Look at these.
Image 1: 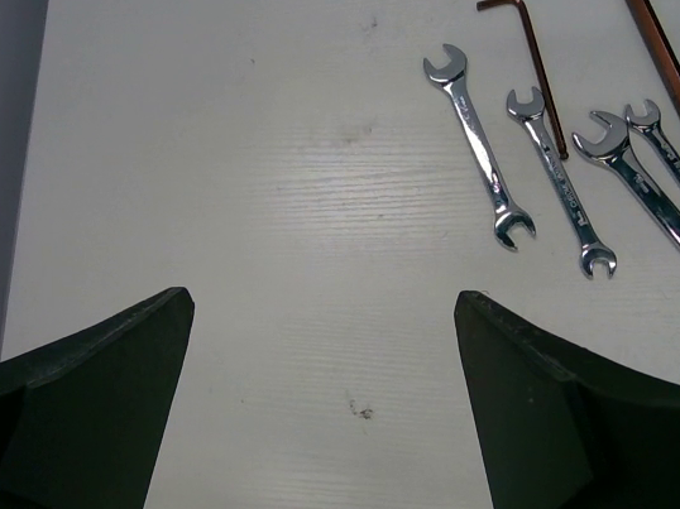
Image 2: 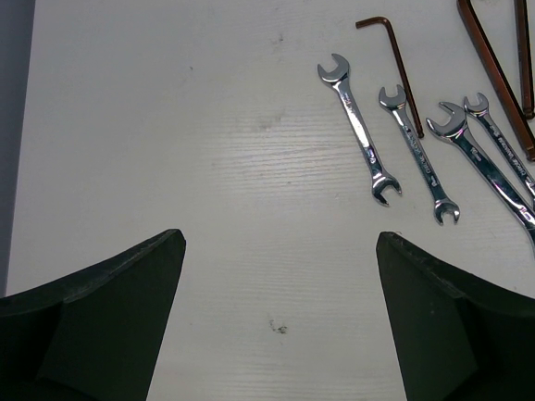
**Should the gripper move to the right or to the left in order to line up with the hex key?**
Right

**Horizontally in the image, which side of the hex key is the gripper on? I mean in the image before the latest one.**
Left

